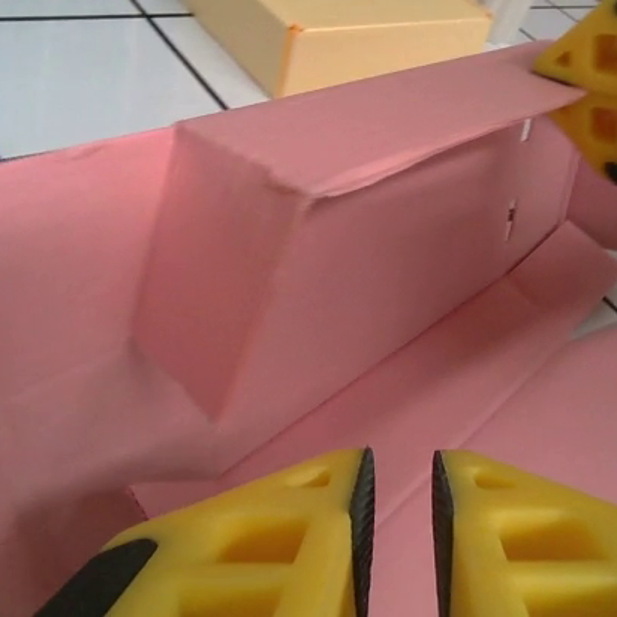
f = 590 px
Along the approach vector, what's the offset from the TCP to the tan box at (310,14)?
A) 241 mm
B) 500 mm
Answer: A) 241 mm
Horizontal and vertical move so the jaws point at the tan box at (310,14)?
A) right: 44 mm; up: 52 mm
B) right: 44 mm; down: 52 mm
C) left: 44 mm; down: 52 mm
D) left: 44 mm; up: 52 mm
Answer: D) left: 44 mm; up: 52 mm
